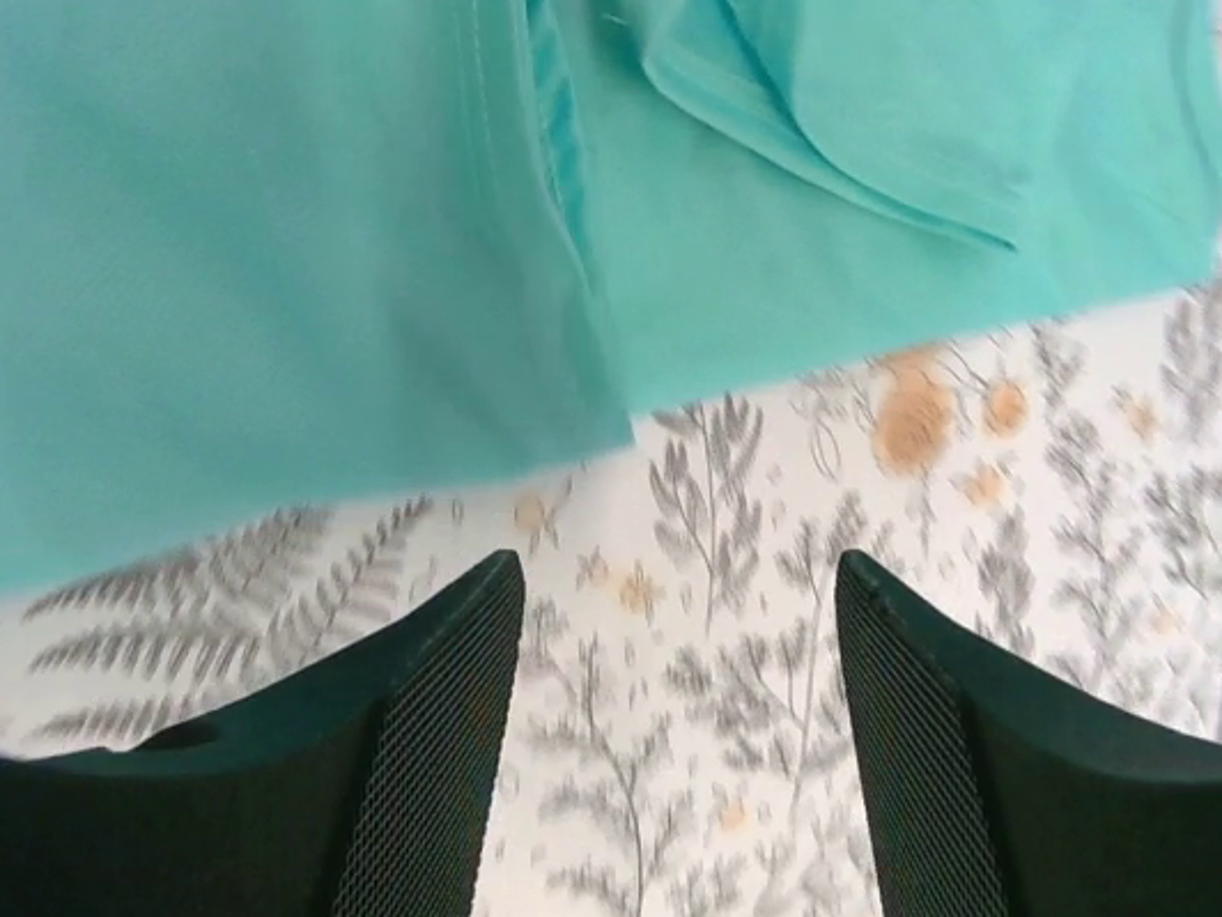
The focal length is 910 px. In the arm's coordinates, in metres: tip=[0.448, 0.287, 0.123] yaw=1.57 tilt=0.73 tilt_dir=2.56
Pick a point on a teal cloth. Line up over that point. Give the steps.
Teal cloth: at (354, 191)
Going straight down, the gripper lands at: (518, 435)
Error right in the picture ≈ -0.034 m
Error up in the picture ≈ 0.060 m
Picture right, in the arm's axes = (cos(yaw), sin(yaw)) = (cos(1.57), sin(1.57)) = (0.001, 1.000)
Picture up, in the arm's axes = (-sin(yaw), cos(yaw)) = (-1.000, 0.001)
Move = error right × picture right + error up × picture up = -0.034 × (0.001, 1.000) + 0.060 × (-1.000, 0.001) = (-0.060, -0.034) m
New position = tip + move = (0.448, 0.287) + (-0.060, -0.034) = (0.388, 0.253) m
Distance to move = √((-0.060)² + (-0.034)²) = 0.069 m
Lined up before moving (within 0.02 m)? 0.069 ≥ 0.02, so no
